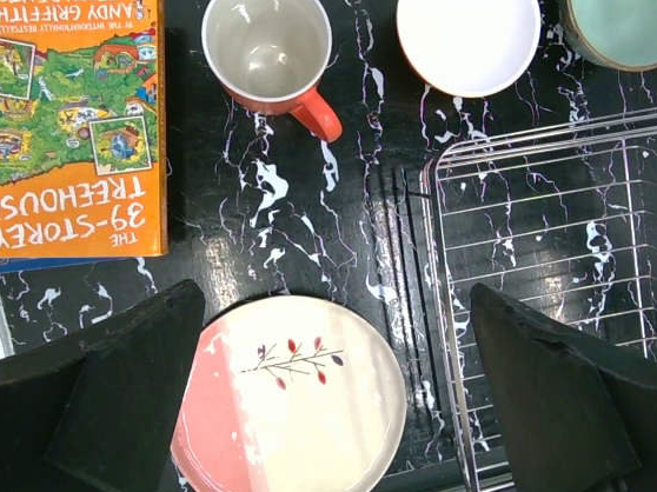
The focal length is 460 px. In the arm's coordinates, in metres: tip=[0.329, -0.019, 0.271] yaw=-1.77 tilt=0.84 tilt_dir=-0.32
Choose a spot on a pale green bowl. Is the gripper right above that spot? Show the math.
Pale green bowl: at (634, 0)
Spot straight below the gripper: (302, 239)
Error right in the picture ≈ 0.288 m
Error up in the picture ≈ 0.213 m
Picture right, in the arm's axes = (cos(yaw), sin(yaw)) = (cos(-1.77), sin(-1.77)) = (-0.198, -0.980)
Picture up, in the arm's axes = (-sin(yaw), cos(yaw)) = (0.980, -0.198)
Move = error right × picture right + error up × picture up = 0.288 × (-0.198, -0.980) + 0.213 × (0.980, -0.198) = (0.152, -0.324) m
Goal = tip + move = (0.329, -0.019) + (0.152, -0.324) = (0.481, -0.343) m
Distance to move = √(0.152² + (-0.324)²) = 0.358 m
Lined up (within 0.02 m)? 0.358 ≥ 0.02, so no
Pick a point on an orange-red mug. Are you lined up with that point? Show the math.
Orange-red mug: at (265, 25)
Spot straight below the gripper: (302, 239)
Error right in the picture ≈ -0.032 m
Error up in the picture ≈ 0.165 m
Picture right, in the arm's axes = (cos(yaw), sin(yaw)) = (cos(-1.77), sin(-1.77)) = (-0.198, -0.980)
Picture up, in the arm's axes = (-sin(yaw), cos(yaw)) = (0.980, -0.198)
Move = error right × picture right + error up × picture up = -0.032 × (-0.198, -0.980) + 0.165 × (0.980, -0.198) = (0.168, -0.001) m
Goal = tip + move = (0.329, -0.019) + (0.168, -0.001) = (0.497, -0.020) m
Distance to move = √(0.168² + (-0.001)²) = 0.168 m
Lined up (within 0.02 m)? 0.168 ≥ 0.02, so no
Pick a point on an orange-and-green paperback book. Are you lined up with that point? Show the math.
Orange-and-green paperback book: at (66, 163)
Spot straight below the gripper: (302, 239)
Error right in the picture ≈ -0.171 m
Error up in the picture ≈ 0.057 m
Picture right, in the arm's axes = (cos(yaw), sin(yaw)) = (cos(-1.77), sin(-1.77)) = (-0.198, -0.980)
Picture up, in the arm's axes = (-sin(yaw), cos(yaw)) = (0.980, -0.198)
Move = error right × picture right + error up × picture up = -0.171 × (-0.198, -0.980) + 0.057 × (0.980, -0.198) = (0.090, 0.156) m
Goal = tip + move = (0.329, -0.019) + (0.090, 0.156) = (0.419, 0.137) m
Distance to move = √(0.090² + 0.156²) = 0.180 m
Lined up (within 0.02 m)? 0.180 ≥ 0.02, so no
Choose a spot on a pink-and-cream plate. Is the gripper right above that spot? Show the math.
Pink-and-cream plate: at (291, 421)
Spot straight below the gripper: (302, 239)
Error right in the picture ≈ -0.010 m
Error up in the picture ≈ -0.163 m
Picture right, in the arm's axes = (cos(yaw), sin(yaw)) = (cos(-1.77), sin(-1.77)) = (-0.198, -0.980)
Picture up, in the arm's axes = (-sin(yaw), cos(yaw)) = (0.980, -0.198)
Move = error right × picture right + error up × picture up = -0.010 × (-0.198, -0.980) + (-0.163) × (0.980, -0.198) = (-0.158, 0.042) m
Goal = tip + move = (0.329, -0.019) + (-0.158, 0.042) = (0.171, 0.023) m
Distance to move = √((-0.158)² + 0.042²) = 0.163 m
Lined up (within 0.02 m)? 0.163 ≥ 0.02, so no
